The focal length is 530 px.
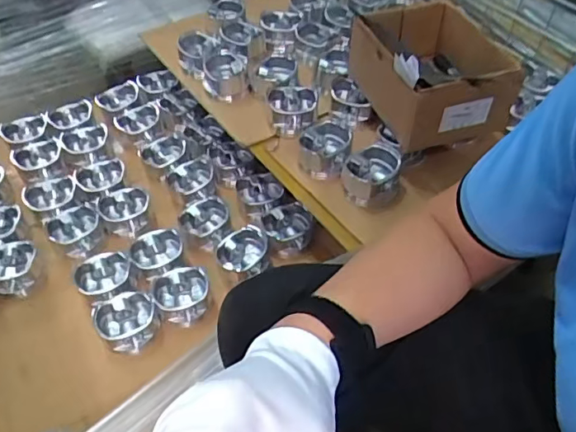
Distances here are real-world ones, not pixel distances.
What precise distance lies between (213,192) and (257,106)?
149 millimetres

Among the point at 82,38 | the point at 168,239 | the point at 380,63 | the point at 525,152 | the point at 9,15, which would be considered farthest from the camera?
the point at 82,38

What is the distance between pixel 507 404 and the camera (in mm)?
487

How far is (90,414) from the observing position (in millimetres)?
633

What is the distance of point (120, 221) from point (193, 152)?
0.169m

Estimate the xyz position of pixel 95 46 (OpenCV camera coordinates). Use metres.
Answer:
(-0.364, -0.320, 1.007)

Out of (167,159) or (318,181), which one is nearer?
(318,181)

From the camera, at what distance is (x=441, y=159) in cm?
73.4

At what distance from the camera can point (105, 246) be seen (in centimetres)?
79.8

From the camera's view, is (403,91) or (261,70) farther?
(261,70)

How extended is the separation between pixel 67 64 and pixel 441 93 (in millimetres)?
705

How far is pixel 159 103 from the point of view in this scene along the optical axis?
36.50 inches

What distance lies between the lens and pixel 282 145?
75.8 cm

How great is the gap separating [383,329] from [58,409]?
44.8 cm

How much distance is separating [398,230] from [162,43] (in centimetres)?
68.6

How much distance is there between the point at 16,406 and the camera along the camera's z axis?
62.9 centimetres

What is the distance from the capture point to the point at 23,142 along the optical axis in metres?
0.895

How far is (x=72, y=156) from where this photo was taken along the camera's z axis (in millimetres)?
878

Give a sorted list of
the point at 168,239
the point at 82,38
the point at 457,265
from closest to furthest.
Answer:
the point at 457,265
the point at 168,239
the point at 82,38

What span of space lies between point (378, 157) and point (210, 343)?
1.123 ft

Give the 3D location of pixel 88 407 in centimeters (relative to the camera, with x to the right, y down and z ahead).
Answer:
(-24.0, 23.1, 64.2)

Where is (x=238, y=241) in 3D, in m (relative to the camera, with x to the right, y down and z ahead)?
(-0.069, 0.037, 0.753)

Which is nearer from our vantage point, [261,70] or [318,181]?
[318,181]
